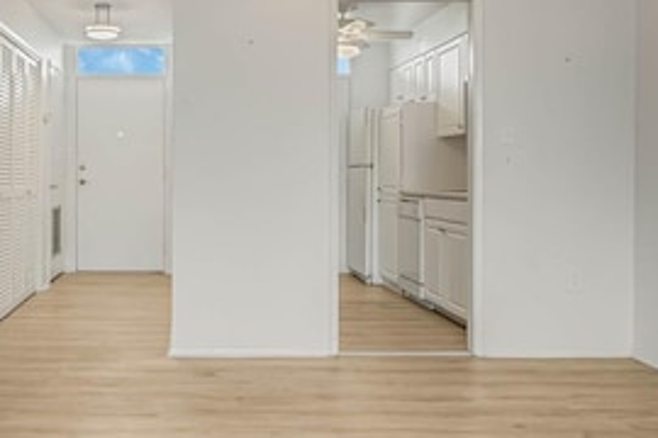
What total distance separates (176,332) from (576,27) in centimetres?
297

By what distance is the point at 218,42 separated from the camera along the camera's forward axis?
4.16 meters

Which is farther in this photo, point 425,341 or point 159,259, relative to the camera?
point 159,259

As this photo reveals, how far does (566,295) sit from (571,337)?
24cm

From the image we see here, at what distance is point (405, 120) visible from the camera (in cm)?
633

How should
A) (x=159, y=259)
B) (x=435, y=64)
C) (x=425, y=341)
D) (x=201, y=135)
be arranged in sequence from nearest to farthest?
(x=201, y=135) < (x=425, y=341) < (x=435, y=64) < (x=159, y=259)

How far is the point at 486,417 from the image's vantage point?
3443mm

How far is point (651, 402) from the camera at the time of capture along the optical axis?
3.83 meters

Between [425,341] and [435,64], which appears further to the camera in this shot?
[435,64]

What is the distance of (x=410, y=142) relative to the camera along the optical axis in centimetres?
630

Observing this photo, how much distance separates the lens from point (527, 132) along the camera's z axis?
459cm

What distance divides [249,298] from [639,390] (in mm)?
2008

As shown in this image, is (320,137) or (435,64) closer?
(320,137)

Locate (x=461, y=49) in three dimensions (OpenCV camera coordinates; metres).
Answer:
(0.97, -1.32, 5.86)

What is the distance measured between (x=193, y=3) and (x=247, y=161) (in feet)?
3.23

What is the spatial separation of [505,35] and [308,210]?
1564 millimetres

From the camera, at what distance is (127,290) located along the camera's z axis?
656 cm

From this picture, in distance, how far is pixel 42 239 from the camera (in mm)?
6397

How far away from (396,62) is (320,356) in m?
4.23

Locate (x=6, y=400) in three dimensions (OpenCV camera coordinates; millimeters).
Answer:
(-1519, 860, 3218)

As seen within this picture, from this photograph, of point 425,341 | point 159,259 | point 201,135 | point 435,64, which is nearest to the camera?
point 201,135

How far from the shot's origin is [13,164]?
5.24 metres

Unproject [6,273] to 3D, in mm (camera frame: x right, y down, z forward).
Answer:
(-2438, 423, 5122)
